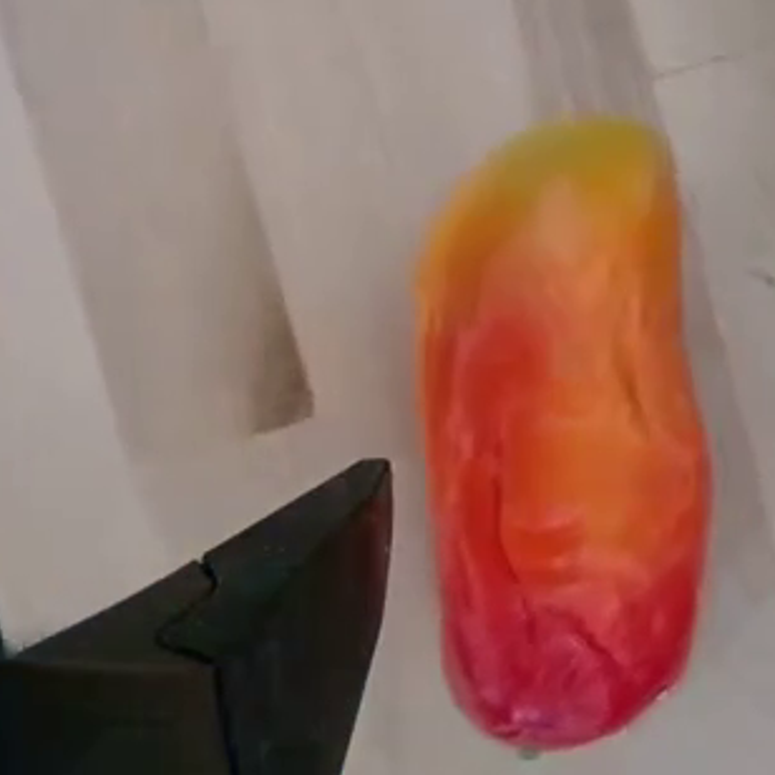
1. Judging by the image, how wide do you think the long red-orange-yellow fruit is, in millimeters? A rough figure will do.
It's about 48 mm across.
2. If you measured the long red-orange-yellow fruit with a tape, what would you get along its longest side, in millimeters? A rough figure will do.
110 mm or so.
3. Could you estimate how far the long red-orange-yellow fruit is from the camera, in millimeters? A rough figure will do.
The long red-orange-yellow fruit sits about 134 mm away.
